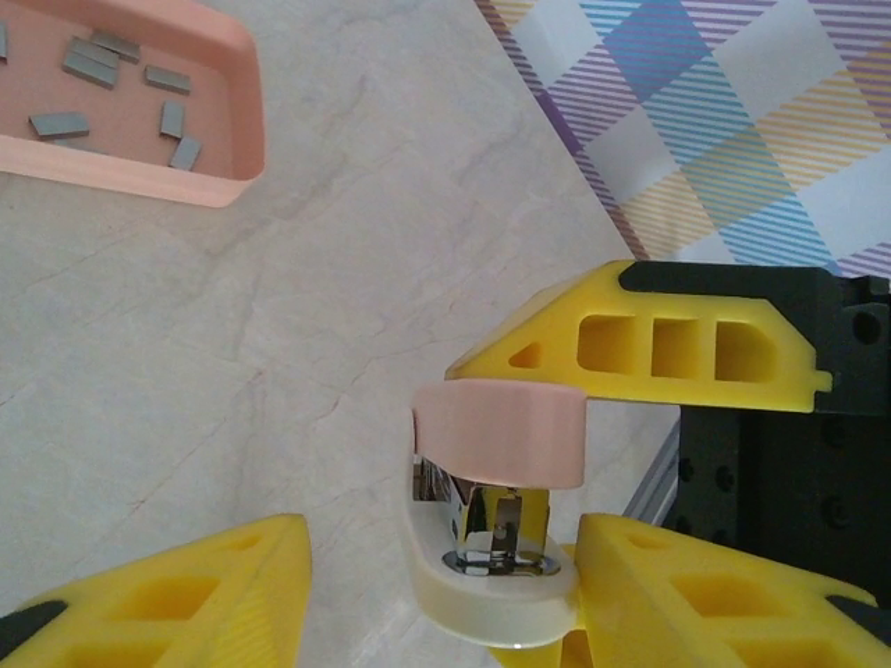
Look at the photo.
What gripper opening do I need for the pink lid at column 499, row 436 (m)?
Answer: 0.016 meters.
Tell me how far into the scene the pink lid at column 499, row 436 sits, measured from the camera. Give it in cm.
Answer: 8.2 centimeters.
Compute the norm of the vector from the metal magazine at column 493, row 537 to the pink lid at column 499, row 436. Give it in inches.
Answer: 0.7 inches.
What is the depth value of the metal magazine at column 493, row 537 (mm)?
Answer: 88 millimeters.
